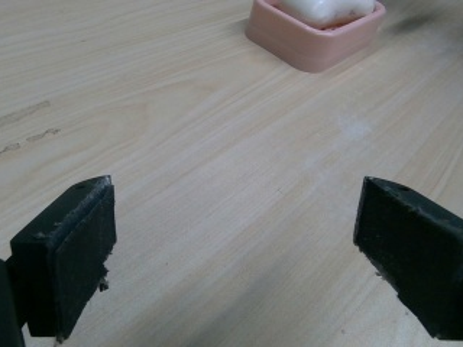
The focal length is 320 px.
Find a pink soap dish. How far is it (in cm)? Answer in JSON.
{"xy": [311, 48], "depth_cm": 25.8}
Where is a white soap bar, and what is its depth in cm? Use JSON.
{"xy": [321, 18], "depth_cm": 25.8}
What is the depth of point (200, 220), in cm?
16.7
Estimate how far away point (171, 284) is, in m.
0.145
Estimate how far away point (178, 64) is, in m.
0.252
